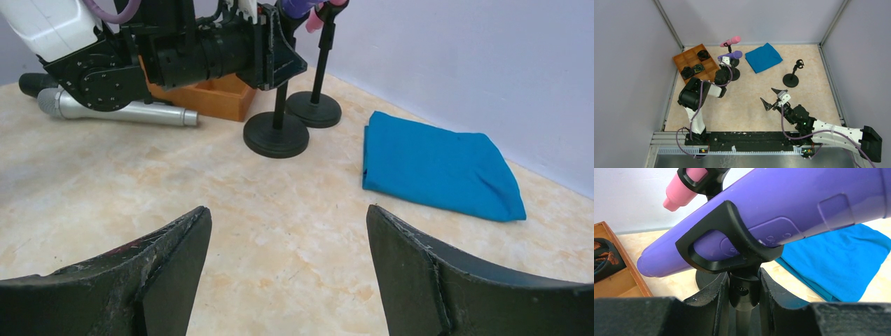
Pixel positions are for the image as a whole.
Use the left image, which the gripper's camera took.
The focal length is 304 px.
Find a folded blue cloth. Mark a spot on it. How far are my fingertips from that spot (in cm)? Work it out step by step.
Where the fingertips would meet: at (288, 212), depth ≈ 14.9 cm
Folded blue cloth: at (441, 168), depth ≈ 49.5 cm
Forward = object depth - fingertip depth = 49.5 - 14.9 = 34.6 cm
Right of the fingertips ≈ 24.1 cm
Down from the fingertips ≈ -2.3 cm
Straight-line distance = sqrt(forward^2 + right^2 + down^2) = sqrt(34.6^2 + 24.1^2 + (-2.3)^2) = 42.2 cm
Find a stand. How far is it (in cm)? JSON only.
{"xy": [275, 134], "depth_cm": 50.2}
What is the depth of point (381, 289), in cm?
12.5
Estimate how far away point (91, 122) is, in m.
0.486
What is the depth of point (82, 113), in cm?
47.3
